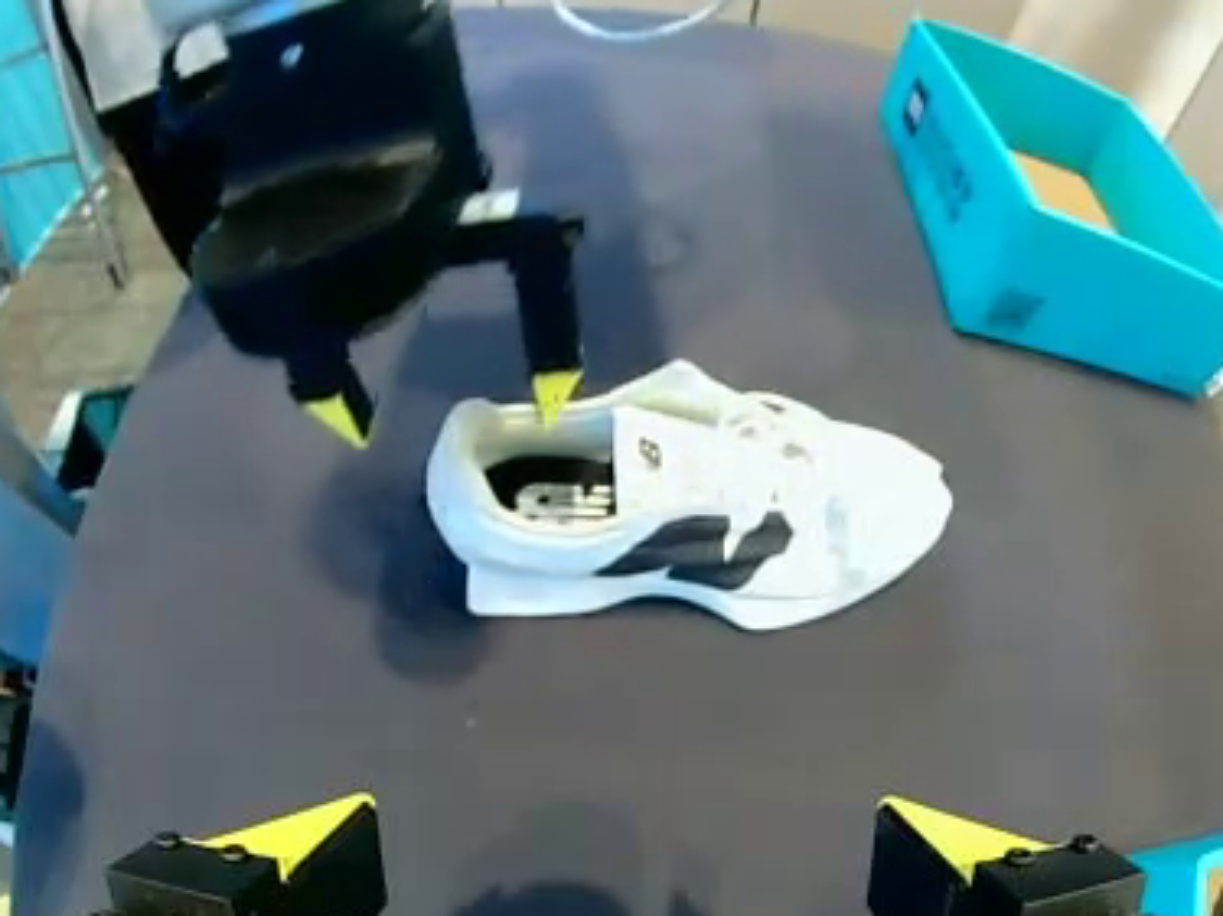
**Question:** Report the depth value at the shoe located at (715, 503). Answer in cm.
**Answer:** 31.9 cm from the camera.

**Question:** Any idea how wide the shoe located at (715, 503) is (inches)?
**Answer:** 5.0 in

